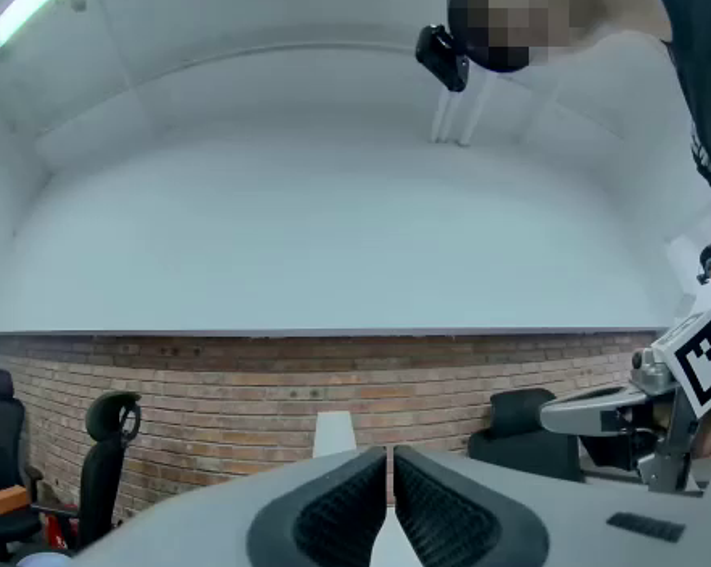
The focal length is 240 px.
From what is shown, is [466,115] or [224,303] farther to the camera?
[466,115]

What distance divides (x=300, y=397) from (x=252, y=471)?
1.181ft

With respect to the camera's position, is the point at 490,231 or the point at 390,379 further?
the point at 490,231

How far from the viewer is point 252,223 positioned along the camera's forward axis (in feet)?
3.773

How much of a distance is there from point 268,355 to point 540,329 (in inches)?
49.07

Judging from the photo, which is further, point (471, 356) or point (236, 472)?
point (471, 356)

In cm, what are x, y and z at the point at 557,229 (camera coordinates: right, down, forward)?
(123.7, -39.1, 122.7)

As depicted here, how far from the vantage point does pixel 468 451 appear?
27.88 inches

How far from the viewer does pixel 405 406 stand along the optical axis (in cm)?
87.9

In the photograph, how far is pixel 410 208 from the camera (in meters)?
1.219

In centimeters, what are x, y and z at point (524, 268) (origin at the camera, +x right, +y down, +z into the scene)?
(84.9, -10.5, 106.4)

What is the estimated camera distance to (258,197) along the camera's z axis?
48.81 inches

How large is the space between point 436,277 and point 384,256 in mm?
243

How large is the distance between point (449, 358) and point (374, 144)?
1.378 metres

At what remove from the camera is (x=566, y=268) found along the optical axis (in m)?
1.081

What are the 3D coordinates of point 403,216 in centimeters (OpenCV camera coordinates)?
(23.3, -33.6, 118.7)

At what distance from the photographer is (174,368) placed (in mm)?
948

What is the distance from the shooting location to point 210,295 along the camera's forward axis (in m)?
0.963

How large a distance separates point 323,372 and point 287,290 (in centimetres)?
36.4

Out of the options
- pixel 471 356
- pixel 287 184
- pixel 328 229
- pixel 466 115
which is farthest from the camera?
pixel 466 115

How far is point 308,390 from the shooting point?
0.914 m

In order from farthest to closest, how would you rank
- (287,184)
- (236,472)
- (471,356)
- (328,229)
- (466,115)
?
(466,115) > (287,184) > (328,229) > (471,356) > (236,472)

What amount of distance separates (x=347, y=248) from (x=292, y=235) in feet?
0.850
